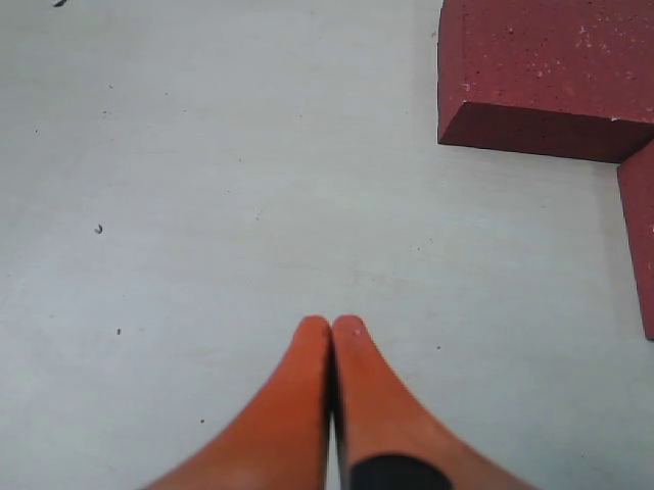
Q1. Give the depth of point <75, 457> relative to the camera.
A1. 25.3 cm

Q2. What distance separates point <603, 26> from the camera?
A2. 33.6 cm

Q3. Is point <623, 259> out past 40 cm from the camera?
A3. No

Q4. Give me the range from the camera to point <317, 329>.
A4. 10.7 cm

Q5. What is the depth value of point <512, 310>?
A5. 30.5 cm

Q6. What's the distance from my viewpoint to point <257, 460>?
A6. 6.4 cm

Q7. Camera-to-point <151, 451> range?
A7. 25.7 cm

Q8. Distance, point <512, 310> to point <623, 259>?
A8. 8.6 cm

